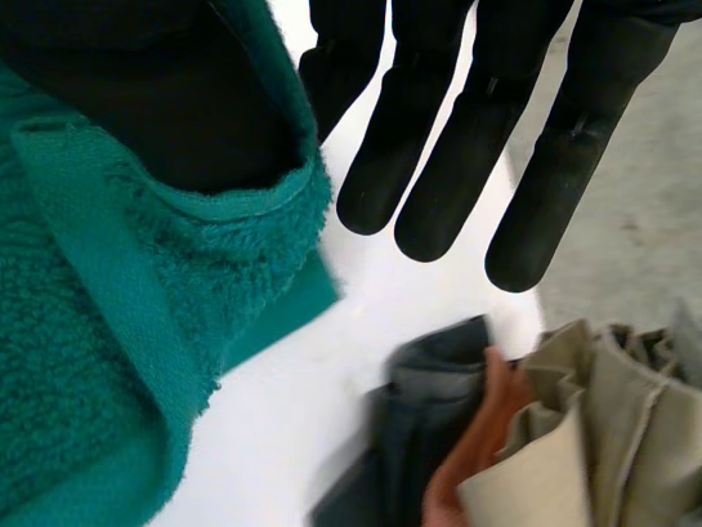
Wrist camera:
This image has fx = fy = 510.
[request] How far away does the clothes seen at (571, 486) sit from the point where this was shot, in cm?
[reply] ~15.7 cm
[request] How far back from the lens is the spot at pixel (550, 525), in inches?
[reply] ~5.9 in
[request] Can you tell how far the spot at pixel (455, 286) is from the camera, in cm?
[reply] ~37.1 cm
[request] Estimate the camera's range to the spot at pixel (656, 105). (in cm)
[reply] ~47.8 cm
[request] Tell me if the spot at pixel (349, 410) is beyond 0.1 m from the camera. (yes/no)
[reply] yes
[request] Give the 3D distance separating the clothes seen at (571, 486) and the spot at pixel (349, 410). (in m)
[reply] ~0.110 m
